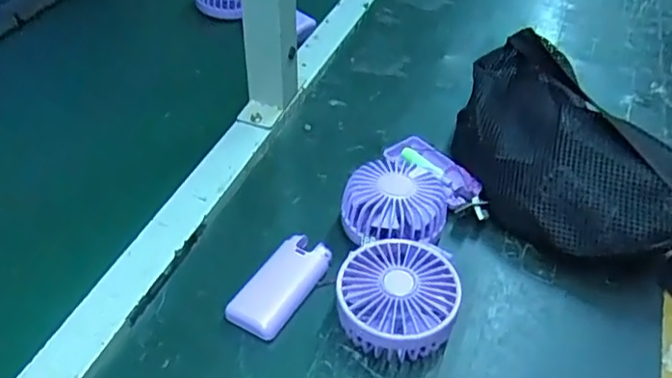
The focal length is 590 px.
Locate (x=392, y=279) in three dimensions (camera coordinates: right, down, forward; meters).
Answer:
(0.041, 0.065, 0.425)

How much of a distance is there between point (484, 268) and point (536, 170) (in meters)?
0.092

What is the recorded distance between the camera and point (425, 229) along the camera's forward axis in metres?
0.482

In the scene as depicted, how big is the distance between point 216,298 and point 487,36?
526 millimetres

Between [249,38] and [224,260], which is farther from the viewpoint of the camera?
[249,38]

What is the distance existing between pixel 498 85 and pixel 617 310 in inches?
9.25

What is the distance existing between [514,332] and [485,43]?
18.46 inches

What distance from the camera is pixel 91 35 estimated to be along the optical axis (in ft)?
3.740

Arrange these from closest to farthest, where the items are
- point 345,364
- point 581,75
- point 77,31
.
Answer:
1. point 345,364
2. point 581,75
3. point 77,31

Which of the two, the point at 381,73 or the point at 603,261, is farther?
the point at 381,73

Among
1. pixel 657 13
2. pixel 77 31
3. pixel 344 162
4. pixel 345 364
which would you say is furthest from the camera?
pixel 77 31

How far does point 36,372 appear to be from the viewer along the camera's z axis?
0.401 metres

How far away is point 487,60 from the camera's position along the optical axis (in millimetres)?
606

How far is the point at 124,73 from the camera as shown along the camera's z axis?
117.7cm

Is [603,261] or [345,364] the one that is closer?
[345,364]

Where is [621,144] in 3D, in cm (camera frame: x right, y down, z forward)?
(22.6, -3.5, 46.8)

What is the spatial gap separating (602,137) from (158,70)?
2.951ft

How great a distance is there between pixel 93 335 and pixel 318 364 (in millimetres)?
162

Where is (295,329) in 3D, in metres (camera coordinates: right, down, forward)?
(-0.030, 0.104, 0.440)

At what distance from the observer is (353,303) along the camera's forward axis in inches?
16.46

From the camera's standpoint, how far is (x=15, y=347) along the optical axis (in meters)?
0.611

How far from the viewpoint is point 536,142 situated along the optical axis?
504 millimetres

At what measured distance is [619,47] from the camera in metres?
0.761
